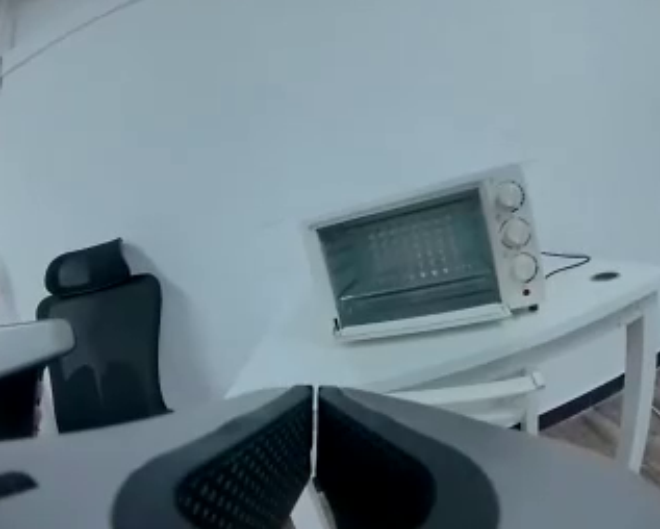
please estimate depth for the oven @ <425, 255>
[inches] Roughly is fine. Depth: 31 inches.
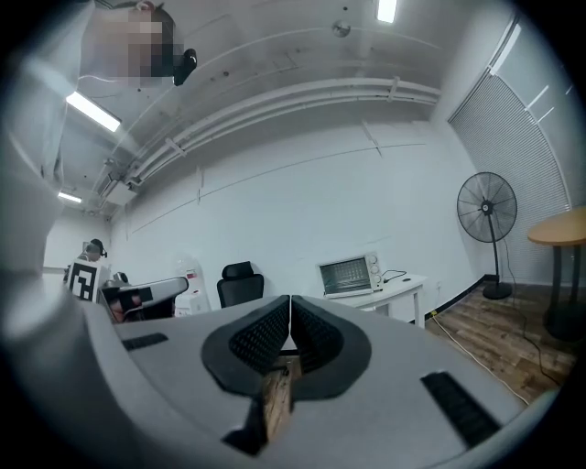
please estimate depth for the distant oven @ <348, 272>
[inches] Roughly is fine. Depth: 41 inches.
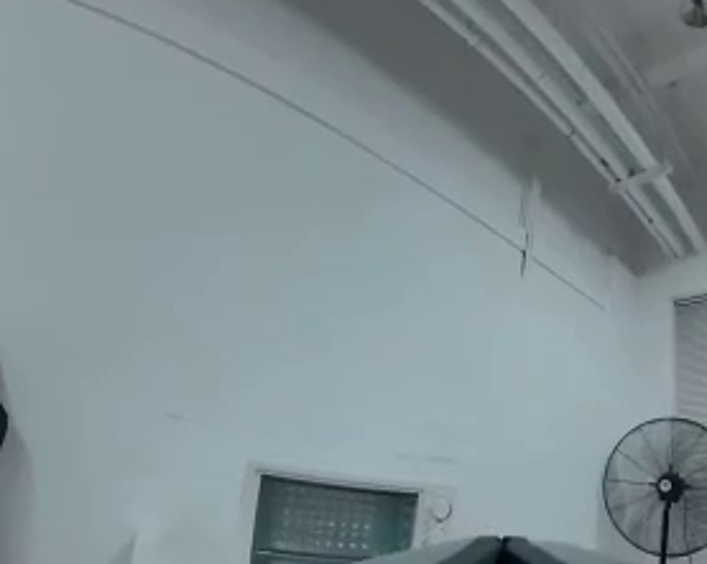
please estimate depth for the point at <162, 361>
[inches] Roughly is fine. Depth: 42 inches.
